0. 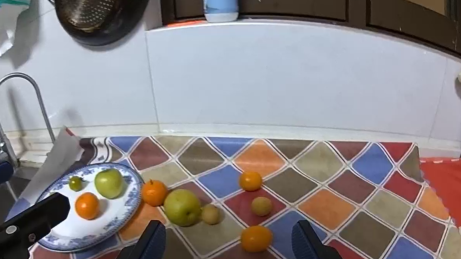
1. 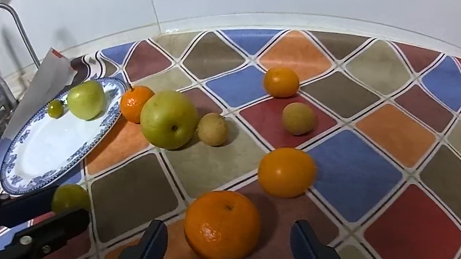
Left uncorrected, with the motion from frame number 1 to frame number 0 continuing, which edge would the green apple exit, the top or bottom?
bottom
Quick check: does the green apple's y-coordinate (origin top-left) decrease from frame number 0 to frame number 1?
yes
